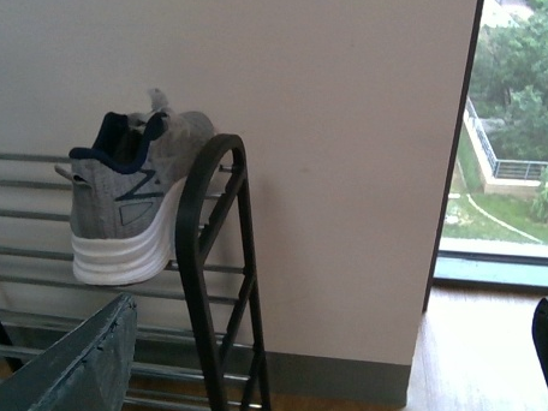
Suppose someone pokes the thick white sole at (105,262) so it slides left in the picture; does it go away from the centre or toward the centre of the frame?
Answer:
away from the centre
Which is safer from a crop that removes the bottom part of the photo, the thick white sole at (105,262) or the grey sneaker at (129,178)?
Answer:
the grey sneaker
